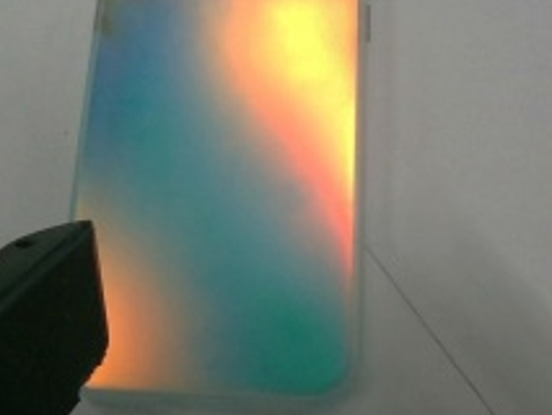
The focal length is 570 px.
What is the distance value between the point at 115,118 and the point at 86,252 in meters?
0.082

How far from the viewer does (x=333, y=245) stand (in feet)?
0.471

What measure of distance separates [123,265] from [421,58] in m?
0.097

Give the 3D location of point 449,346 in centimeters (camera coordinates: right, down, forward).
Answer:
(4.2, 3.4, 13.3)

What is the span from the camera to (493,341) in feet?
0.433

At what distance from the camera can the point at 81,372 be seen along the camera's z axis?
0.084 metres

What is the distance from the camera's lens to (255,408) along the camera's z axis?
139 millimetres

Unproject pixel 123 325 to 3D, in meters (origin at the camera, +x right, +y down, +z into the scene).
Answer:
(-0.039, 0.030, 0.148)

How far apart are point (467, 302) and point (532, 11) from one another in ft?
0.267

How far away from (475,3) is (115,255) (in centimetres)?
11.9

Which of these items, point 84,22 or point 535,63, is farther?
point 84,22

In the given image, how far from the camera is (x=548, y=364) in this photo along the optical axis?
12.9cm

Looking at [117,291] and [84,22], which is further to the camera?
[84,22]

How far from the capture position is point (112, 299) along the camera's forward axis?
0.150 m

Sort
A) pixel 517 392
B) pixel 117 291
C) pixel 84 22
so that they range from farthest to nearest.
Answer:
pixel 84 22
pixel 117 291
pixel 517 392

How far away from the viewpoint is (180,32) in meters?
0.164

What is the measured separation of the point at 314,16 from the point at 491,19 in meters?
0.049

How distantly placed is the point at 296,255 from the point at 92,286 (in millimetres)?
66

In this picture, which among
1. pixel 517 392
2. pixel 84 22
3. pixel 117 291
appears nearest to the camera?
pixel 517 392

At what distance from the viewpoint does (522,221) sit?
0.137m

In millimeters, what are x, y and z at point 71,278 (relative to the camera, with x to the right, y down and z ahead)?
(-29, 10, 83)

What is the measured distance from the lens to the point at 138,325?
148 mm
